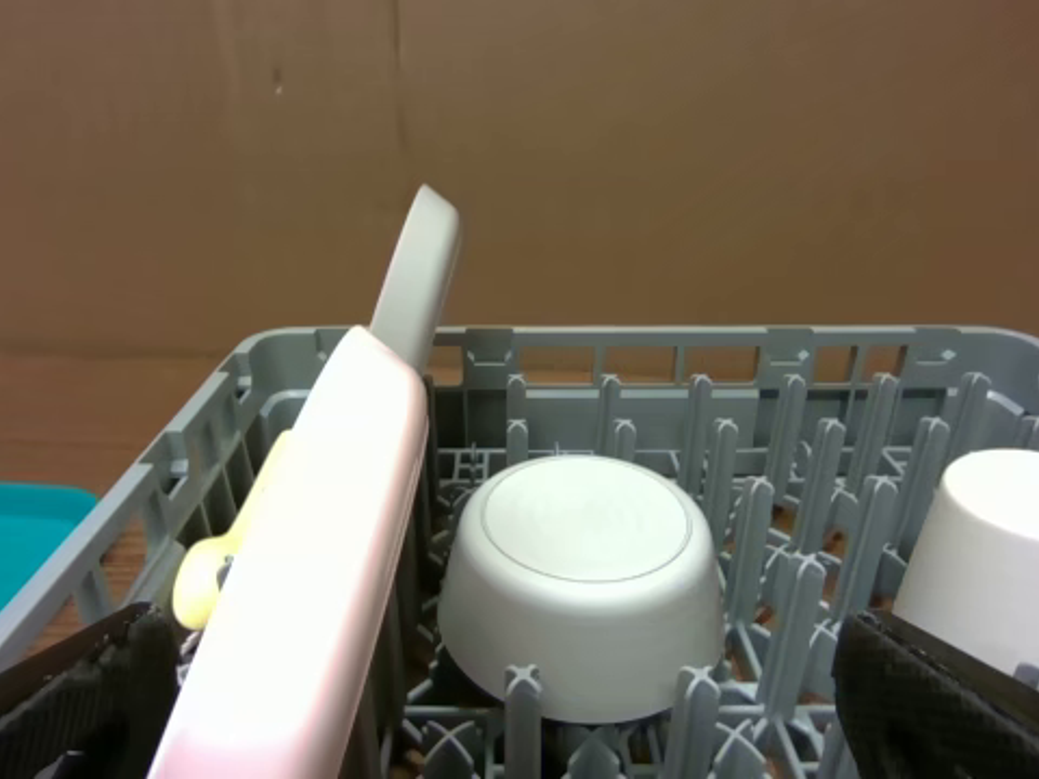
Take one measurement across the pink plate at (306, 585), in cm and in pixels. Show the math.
True size ≈ 2.5 cm
Edges: (240, 547), (386, 603)
Apparent size = √((386 - 240)² + (603 - 547)²) = 156 px
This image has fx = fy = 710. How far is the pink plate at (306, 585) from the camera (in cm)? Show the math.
Distance = focal length × true size / apparent size = 710 × 2.5 / 156 = 11.4 cm
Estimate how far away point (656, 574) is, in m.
0.245
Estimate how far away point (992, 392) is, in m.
0.443
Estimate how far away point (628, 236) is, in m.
0.587
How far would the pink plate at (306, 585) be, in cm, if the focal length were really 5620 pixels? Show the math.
Distance = focal length × true size / apparent size = 5620 × 2.5 / 156 = 90.1 cm
